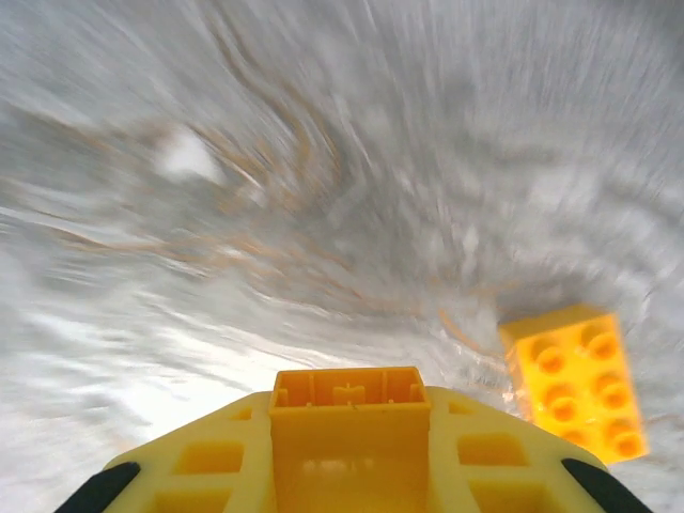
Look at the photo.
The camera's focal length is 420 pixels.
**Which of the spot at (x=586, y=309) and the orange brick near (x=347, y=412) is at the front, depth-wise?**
orange brick near (x=347, y=412)

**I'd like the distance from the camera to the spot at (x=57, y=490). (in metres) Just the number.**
0.161

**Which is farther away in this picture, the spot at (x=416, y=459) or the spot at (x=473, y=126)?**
spot at (x=473, y=126)

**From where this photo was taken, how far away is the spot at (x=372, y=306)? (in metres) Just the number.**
0.151

